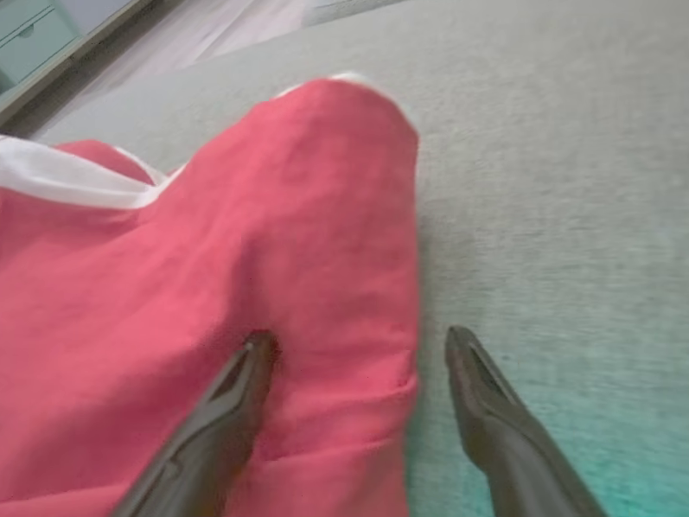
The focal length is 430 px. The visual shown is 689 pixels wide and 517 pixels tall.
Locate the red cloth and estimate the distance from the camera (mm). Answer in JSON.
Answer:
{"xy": [162, 309], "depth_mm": 109}

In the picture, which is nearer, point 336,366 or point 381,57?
point 336,366

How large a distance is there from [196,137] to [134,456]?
19.9 centimetres

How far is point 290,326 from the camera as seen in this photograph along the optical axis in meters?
0.10

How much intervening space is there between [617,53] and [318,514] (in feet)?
0.62

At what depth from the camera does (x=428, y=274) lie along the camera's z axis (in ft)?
0.42

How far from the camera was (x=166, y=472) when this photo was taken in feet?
0.22

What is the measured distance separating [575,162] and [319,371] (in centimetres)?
10.3

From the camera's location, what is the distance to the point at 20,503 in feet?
0.30

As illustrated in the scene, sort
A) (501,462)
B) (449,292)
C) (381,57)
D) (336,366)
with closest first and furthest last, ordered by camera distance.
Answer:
(501,462) < (336,366) < (449,292) < (381,57)

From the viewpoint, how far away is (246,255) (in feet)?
0.32

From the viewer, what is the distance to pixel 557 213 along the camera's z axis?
124 mm

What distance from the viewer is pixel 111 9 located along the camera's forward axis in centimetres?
227.0

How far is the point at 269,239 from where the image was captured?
0.10m

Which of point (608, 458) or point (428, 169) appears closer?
point (608, 458)

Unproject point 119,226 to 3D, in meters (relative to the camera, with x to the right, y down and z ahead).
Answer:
(-0.073, -0.010, 0.141)

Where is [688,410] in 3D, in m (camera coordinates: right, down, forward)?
(0.071, 0.031, 0.081)

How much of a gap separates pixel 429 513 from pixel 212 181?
0.10 m
